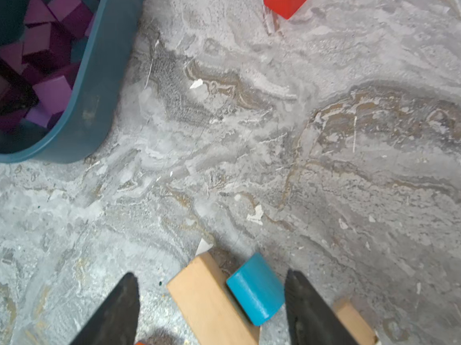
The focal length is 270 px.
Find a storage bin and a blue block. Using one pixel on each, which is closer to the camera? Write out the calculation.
Storage bin: at (116, 57), depth ≈ 24.3 cm
Blue block: at (256, 291), depth ≈ 16.7 cm
Depths: 16.7 < 24.3
Answer: blue block
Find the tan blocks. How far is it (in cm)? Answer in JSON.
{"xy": [212, 318], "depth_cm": 16.8}
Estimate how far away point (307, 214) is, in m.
0.20
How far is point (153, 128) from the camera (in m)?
0.24
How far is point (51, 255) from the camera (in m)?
0.23
